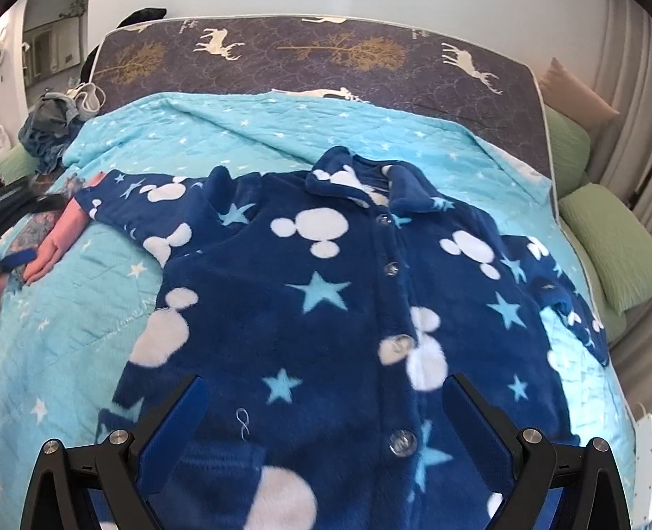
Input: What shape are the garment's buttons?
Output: The buttons are round.
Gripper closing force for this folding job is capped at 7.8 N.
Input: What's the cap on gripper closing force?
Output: 7.8 N
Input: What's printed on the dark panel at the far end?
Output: It has pale leaping deer and golden-brown trees on a dark background.
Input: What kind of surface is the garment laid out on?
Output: It's spread over a quilt on what looks like a bed.
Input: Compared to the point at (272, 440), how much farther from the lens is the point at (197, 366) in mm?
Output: 28 mm
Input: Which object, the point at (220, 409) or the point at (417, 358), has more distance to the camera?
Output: The point at (417, 358)
